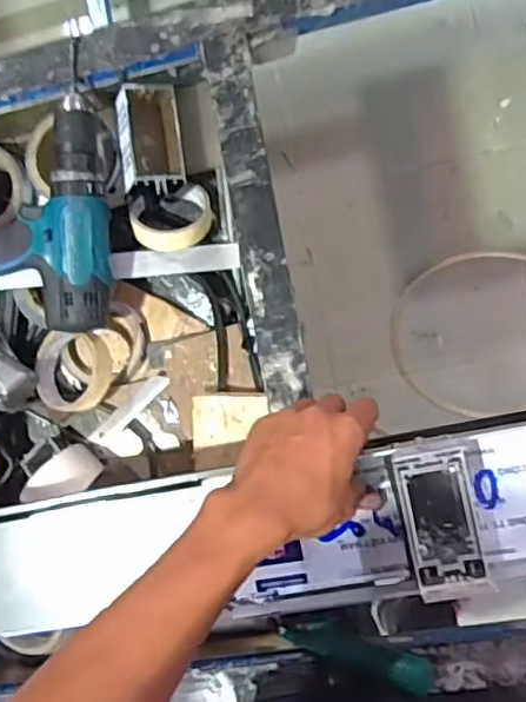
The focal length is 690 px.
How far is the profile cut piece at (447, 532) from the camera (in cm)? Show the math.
Edge pixels: (426, 445), (456, 599)
Real size: about 12.1 cm
Size in pixels = sqrt((456 - 426)^2 + (599 - 445)^2) = 157 px
Distance from the camera = focal length * real size / size in pixels = 690 * 12.1 / 157 = 53.2 cm
